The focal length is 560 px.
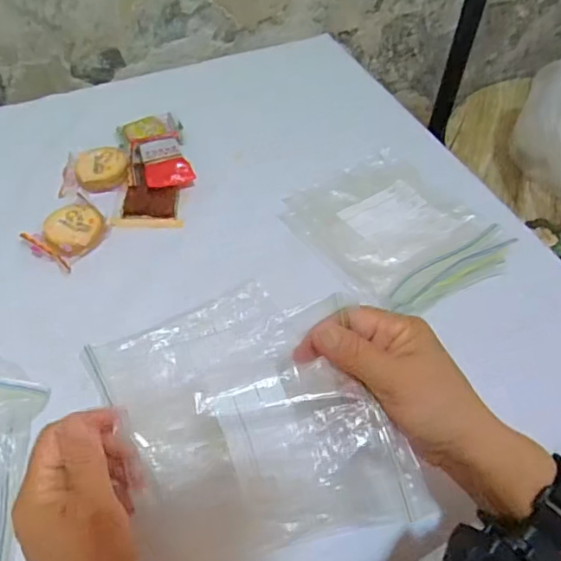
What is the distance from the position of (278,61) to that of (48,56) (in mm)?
326

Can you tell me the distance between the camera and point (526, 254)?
51.0 centimetres

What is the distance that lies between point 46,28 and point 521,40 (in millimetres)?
885

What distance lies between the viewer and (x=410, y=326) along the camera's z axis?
0.327 meters

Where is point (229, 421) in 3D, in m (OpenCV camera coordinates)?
(-0.028, 0.078, 0.312)

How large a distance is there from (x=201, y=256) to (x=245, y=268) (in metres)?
0.042

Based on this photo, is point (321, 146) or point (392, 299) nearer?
point (392, 299)

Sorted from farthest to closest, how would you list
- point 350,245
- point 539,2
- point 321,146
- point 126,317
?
point 539,2 > point 321,146 > point 350,245 > point 126,317

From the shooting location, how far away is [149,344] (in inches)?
17.07

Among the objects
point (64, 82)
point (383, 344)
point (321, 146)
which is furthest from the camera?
point (64, 82)

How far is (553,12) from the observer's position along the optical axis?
1.087m

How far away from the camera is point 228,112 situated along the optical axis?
61.7 cm

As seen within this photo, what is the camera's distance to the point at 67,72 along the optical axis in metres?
0.789

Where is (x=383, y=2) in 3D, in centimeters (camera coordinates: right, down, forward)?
(16.6, -44.9, 90.3)

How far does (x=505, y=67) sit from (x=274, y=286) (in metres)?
0.933

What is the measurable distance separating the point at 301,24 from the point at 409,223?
0.501 m

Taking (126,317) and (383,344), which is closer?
(383,344)

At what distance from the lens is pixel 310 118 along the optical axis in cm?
61.3

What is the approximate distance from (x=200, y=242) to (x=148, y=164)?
10.2cm

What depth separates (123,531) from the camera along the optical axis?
0.290 m

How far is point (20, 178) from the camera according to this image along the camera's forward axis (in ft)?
1.798

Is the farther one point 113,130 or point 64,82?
point 64,82

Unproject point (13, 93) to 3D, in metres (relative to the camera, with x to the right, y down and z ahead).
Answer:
(-0.368, -0.257, 0.771)
